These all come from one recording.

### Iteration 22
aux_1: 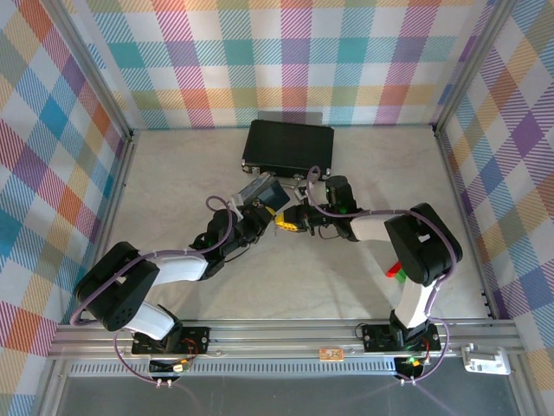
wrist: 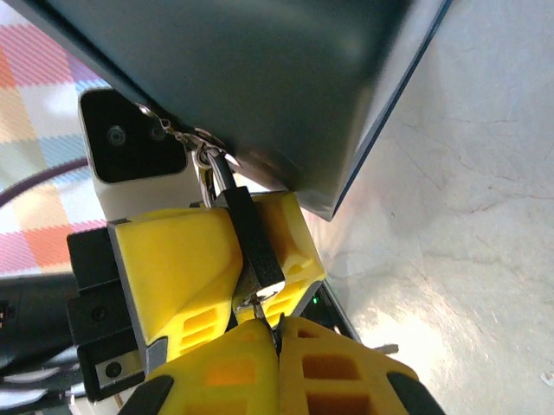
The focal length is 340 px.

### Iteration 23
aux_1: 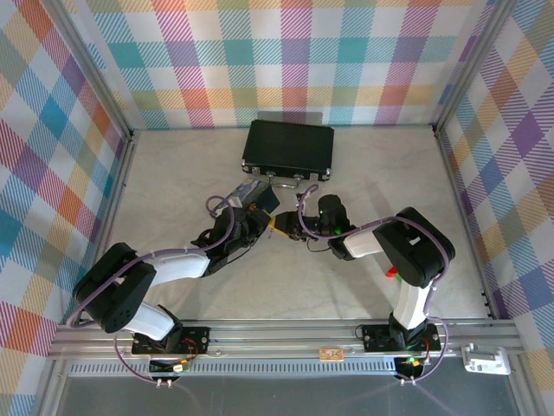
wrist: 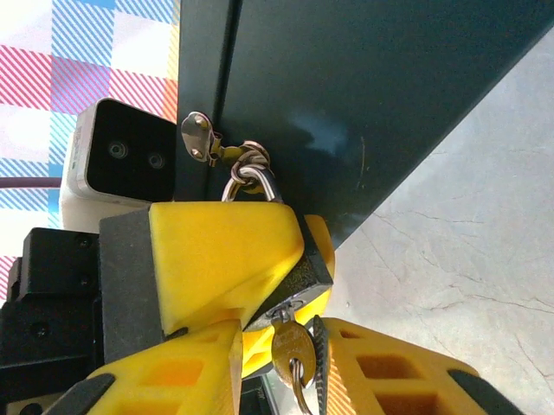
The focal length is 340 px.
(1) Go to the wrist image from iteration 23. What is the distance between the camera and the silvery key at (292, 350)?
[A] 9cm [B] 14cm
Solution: [A] 9cm
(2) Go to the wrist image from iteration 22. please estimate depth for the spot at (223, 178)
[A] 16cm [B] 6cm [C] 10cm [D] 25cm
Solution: [C] 10cm
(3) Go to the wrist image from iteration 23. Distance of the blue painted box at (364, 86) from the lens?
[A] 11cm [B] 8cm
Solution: [B] 8cm
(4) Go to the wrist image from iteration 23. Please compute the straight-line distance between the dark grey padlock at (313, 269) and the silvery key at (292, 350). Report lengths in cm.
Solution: 2cm
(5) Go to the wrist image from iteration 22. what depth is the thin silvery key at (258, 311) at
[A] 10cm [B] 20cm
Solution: [A] 10cm
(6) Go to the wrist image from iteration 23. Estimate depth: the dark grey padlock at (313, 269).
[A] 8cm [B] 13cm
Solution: [A] 8cm
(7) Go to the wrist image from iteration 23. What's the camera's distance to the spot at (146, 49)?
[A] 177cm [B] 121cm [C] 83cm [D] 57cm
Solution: [D] 57cm
